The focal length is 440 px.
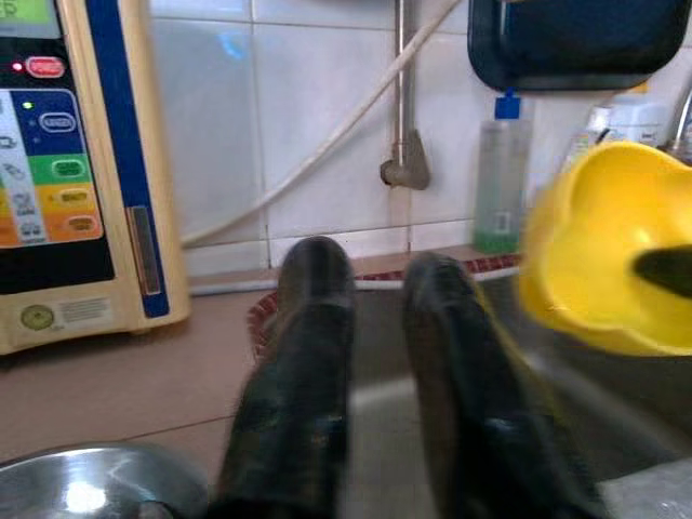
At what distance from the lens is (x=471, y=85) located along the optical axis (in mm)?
555

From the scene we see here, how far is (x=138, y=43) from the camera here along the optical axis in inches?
11.11

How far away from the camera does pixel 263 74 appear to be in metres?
0.466

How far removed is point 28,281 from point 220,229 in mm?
215

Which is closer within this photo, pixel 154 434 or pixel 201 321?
pixel 154 434

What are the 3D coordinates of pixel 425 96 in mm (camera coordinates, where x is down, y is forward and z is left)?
(-202, 536, -94)

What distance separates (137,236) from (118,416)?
0.123 meters

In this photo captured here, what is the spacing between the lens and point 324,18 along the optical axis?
476 millimetres

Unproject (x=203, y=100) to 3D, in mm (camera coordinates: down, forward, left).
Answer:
(-167, 452, 153)

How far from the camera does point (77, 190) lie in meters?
0.288

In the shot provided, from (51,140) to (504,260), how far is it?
483mm

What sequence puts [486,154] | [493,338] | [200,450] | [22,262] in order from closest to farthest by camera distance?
[493,338], [200,450], [22,262], [486,154]

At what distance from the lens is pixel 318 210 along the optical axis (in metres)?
0.525

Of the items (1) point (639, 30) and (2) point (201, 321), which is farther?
(1) point (639, 30)

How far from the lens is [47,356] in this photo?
33.1cm

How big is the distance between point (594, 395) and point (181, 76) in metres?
0.584

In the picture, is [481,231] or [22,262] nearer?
[22,262]

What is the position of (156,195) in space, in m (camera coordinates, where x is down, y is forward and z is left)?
(-0.046, 0.311, 0.140)

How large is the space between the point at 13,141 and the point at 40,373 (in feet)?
0.534

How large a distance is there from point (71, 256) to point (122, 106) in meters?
0.108

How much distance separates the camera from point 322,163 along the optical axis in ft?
1.680

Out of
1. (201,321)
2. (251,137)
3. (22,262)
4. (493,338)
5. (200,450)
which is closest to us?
(493,338)

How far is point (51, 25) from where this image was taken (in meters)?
0.260
